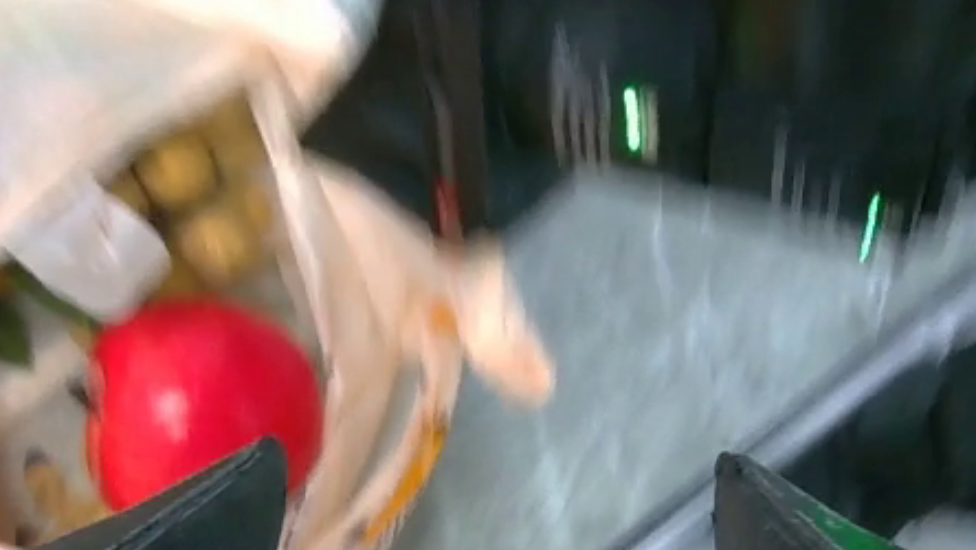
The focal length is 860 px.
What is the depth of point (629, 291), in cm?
43.6
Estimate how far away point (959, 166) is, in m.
0.175
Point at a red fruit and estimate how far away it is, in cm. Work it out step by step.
Location: (194, 394)
Edges: (90, 410), (317, 387)
Span in pixels = √((317 - 90)² + (410 - 387)²) = 228 px
Actual span ≈ 7.1 cm
Distance from the camera = focal length · actual span / span in pixels = 860 · 7.1 / 228 = 26.8 cm
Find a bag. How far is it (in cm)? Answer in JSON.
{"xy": [95, 53], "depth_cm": 25.5}
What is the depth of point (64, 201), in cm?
24.4
